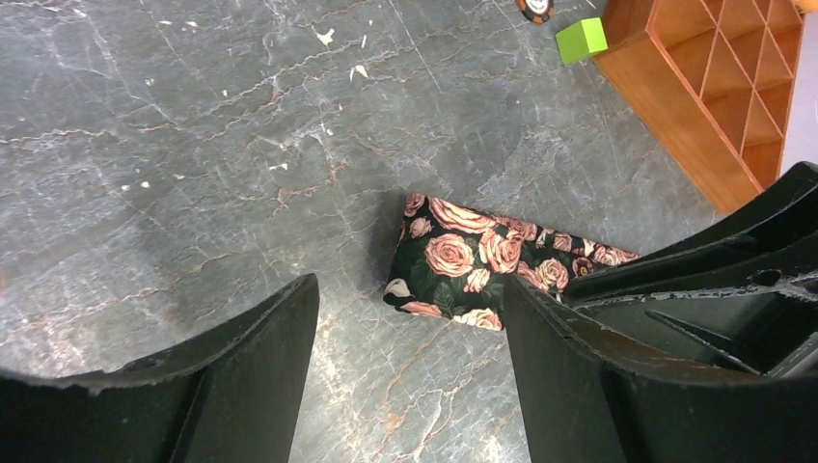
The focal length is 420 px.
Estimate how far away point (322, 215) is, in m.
0.219
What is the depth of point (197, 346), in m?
0.085
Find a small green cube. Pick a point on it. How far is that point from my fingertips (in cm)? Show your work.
Where the fingertips would meet: at (410, 285), depth: about 14.9 cm
Small green cube: at (581, 40), depth: about 31.0 cm
Ahead = object depth - fingertip depth = 31.0 - 14.9 = 16.1 cm
Right of the fingertips: about 12.6 cm
Down from the fingertips: about -16.3 cm
Total distance = sqrt(ahead^2 + right^2 + down^2) = sqrt(16.1^2 + 12.6^2 + (-16.3)^2) = 26.1 cm
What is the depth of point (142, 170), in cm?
17.7
